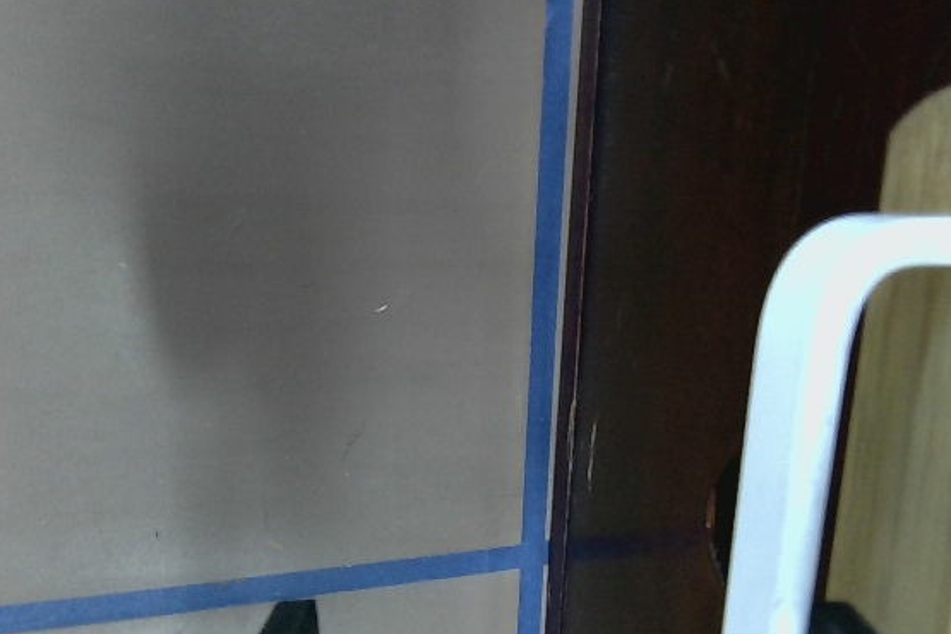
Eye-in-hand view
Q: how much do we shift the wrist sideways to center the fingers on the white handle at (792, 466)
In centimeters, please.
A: 3.8 to the right
